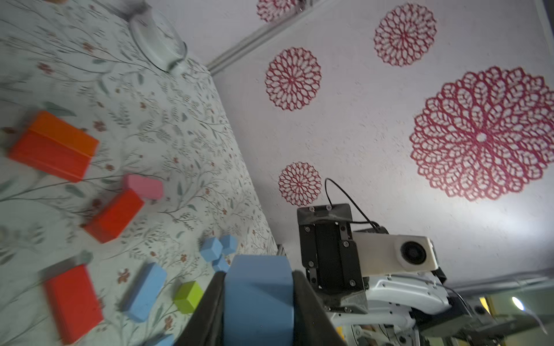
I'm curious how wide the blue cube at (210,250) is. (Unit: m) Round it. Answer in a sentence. The width of the blue cube at (210,250) is 0.04 meters.
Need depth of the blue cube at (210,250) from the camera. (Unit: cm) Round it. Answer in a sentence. The blue cube at (210,250) is at a depth of 37 centimeters.
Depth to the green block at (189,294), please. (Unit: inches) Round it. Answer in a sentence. From where the picture was taken, the green block at (189,294) is about 11 inches away.
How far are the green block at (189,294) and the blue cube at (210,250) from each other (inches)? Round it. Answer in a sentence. The Euclidean distance from the green block at (189,294) to the blue cube at (210,250) measures 3 inches.
